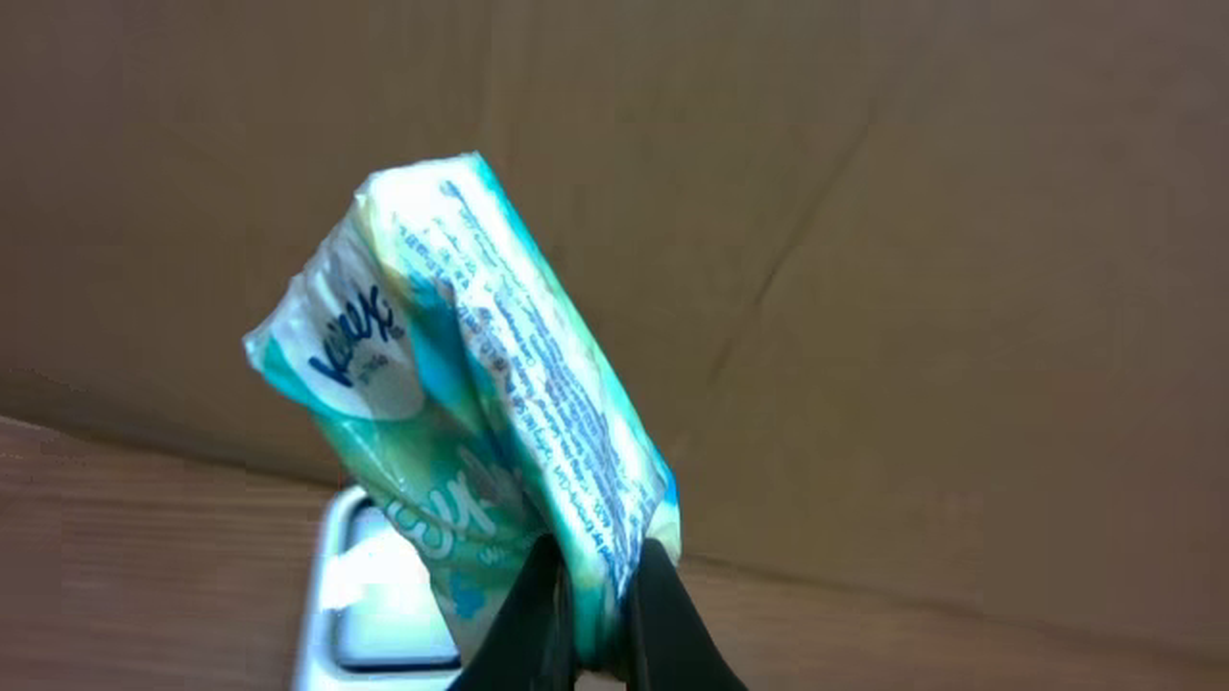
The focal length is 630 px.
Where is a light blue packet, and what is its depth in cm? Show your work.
Location: (425, 338)
Edge pixels: (339, 223), (619, 610)
Size in the image = √((619 - 339)² + (610 - 223)²) = 478 px
Actual size ≈ 6.3 cm
Distance from the camera = focal length · actual size / size in the image = 630 · 6.3 / 478 = 8.3 cm
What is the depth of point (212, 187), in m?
0.269
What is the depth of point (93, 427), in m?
0.390
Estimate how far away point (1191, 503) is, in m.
0.383
